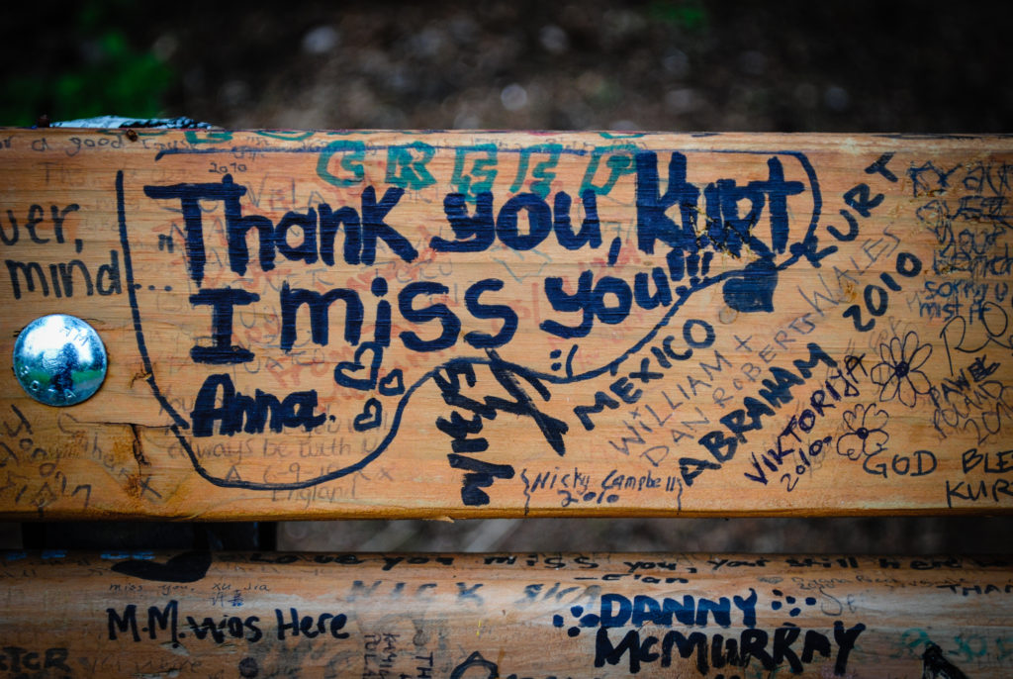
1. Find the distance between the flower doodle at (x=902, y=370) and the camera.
9.8 in
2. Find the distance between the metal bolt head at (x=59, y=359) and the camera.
9.5 in
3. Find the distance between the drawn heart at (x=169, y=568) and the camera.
9.9 in
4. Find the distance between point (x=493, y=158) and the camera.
9.7 in
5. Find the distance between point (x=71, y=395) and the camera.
9.6 in
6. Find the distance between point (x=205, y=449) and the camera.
9.7 in
